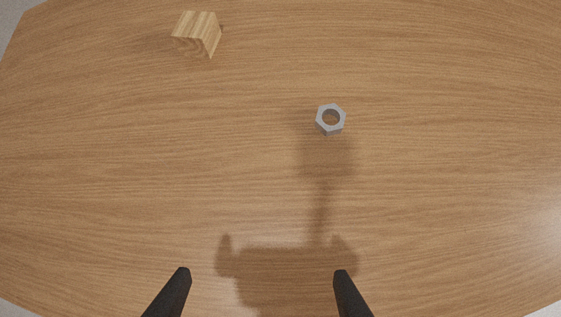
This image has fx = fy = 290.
Range to the block at (196,34) (centimeters)? Tell me briefly. Depth: 25.8 cm.
the surface at (439,277) or the surface at (505,26) nearer to camera
Tell me briefly. The surface at (439,277).
What's the camera's distance to the nut at (333,112) (centimeters)? Tell me briefly. 26.1 cm from the camera.
i need the depth for the surface at (34,86)
[centimeters] Tell me briefly. The depth is 30.4 cm.
What's the distance to the surface at (214,220) from the camera position (centimeters)? Tell me briefly. The surface at (214,220) sits about 24.6 cm away.
Compute the depth of the surface at (155,161) in camera coordinates. [centimeters] Tell me briefly. Roughly 26.3 cm.
What is the depth value of the surface at (129,60) (centimeters)? Tell me briefly. Roughly 29.9 cm.
